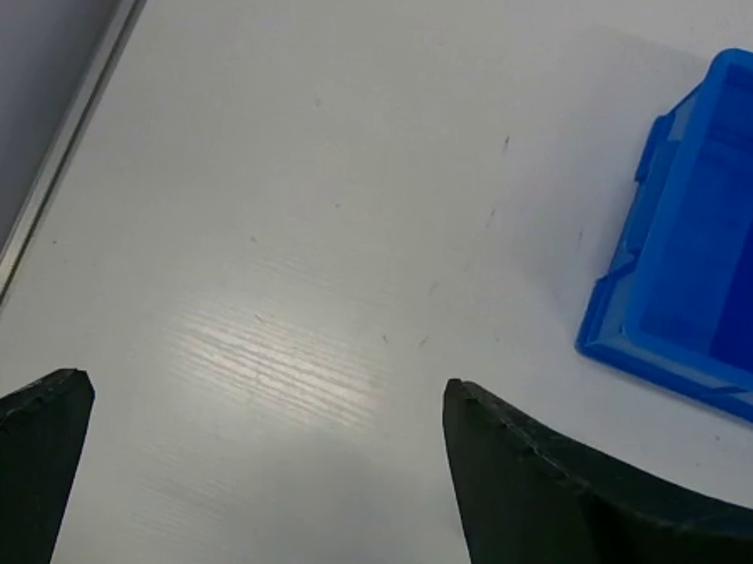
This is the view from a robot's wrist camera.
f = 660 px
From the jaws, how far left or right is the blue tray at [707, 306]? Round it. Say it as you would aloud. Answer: Right: twenty-nine centimetres.
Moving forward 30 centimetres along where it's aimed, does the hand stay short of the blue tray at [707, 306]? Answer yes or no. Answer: No.
